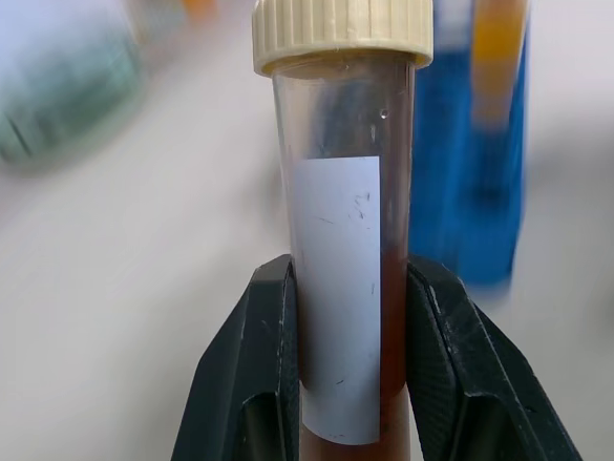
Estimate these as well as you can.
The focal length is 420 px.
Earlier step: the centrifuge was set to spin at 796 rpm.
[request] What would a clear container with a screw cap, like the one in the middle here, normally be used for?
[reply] It is normally used to hold and store liquid samples, often in a lab.
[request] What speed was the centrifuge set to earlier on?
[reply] 796 rpm
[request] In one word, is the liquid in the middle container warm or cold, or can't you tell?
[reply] Unknown
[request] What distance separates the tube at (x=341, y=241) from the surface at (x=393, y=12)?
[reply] 3.8cm.
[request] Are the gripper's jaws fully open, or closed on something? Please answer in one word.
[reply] Closed
